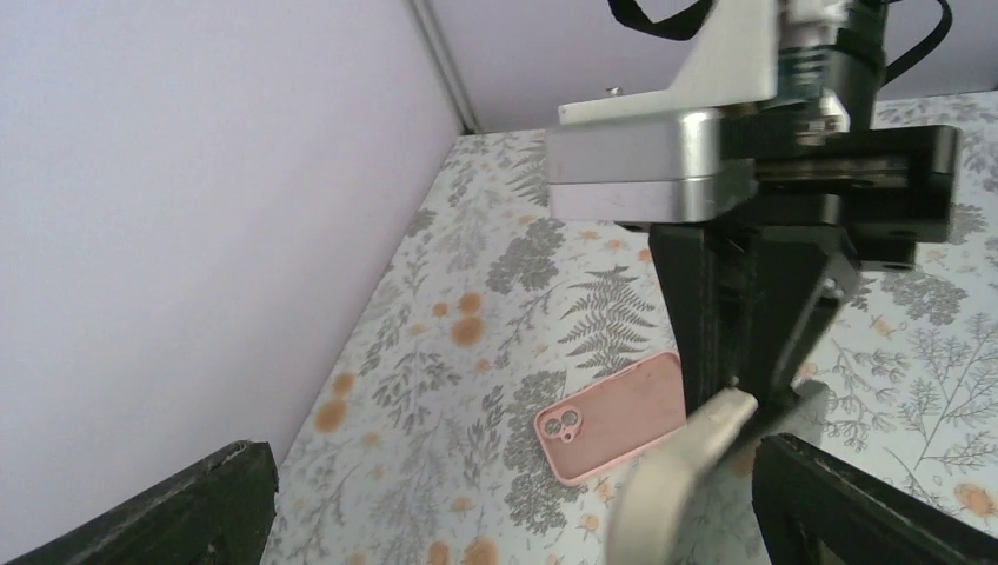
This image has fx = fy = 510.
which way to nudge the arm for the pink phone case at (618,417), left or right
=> Right
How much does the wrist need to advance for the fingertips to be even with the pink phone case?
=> 30 cm
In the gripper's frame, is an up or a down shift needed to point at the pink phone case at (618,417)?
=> Down
